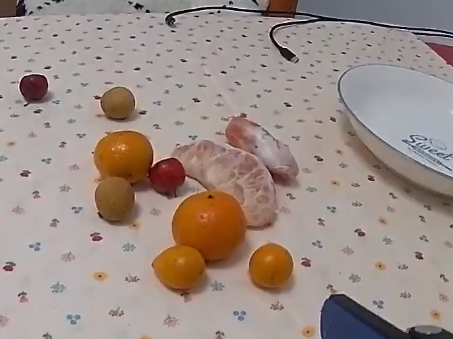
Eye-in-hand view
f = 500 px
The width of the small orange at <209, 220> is 41 mm.
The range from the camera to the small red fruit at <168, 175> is 327 mm.
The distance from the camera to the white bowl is 435 mm.
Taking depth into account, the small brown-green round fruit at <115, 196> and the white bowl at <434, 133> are 326 mm apart.
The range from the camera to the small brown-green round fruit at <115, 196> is 304 mm.
